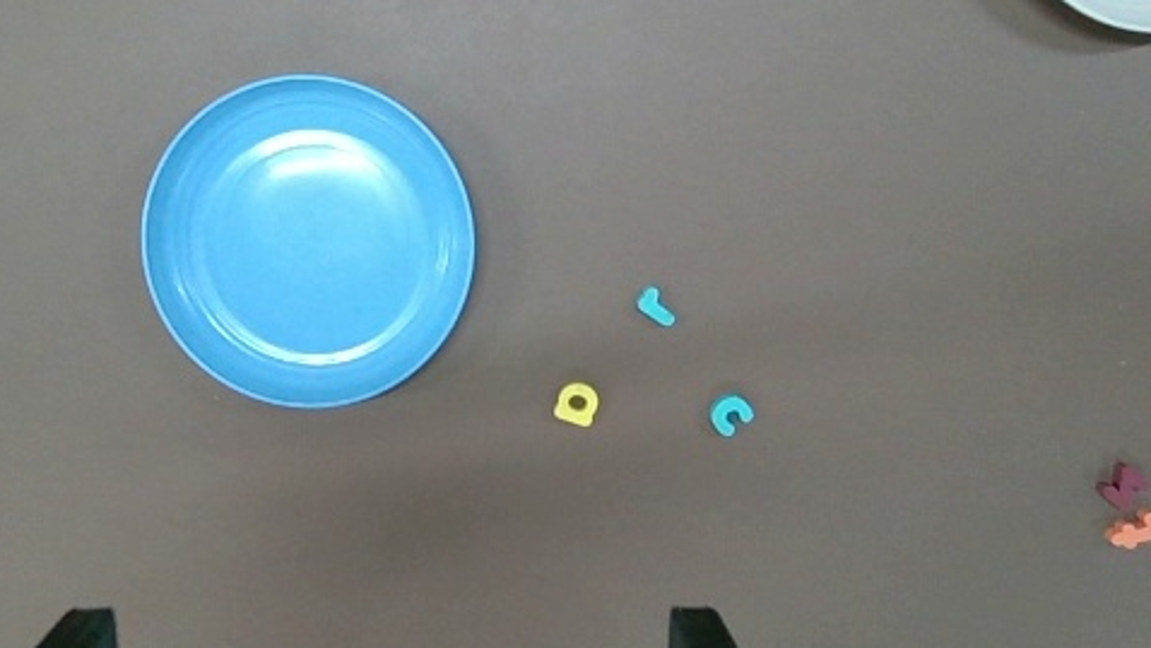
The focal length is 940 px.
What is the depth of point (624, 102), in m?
0.564
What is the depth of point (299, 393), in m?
0.569
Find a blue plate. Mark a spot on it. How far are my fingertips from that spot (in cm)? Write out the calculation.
Where the fingertips would meet: at (396, 628), depth ~ 16.4 cm
Blue plate: at (307, 215), depth ~ 57.0 cm
Forward = object depth - fingertip depth = 57.0 - 16.4 = 40.6 cm
Right of the fingertips ~ -8.0 cm
Down from the fingertips ~ -9.9 cm
Total distance = sqrt(forward**2 + right**2 + down**2) = sqrt(40.6**2 + (-8.0)**2 + (-9.9)**2) = 42.5 cm
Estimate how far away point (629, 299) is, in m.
0.579
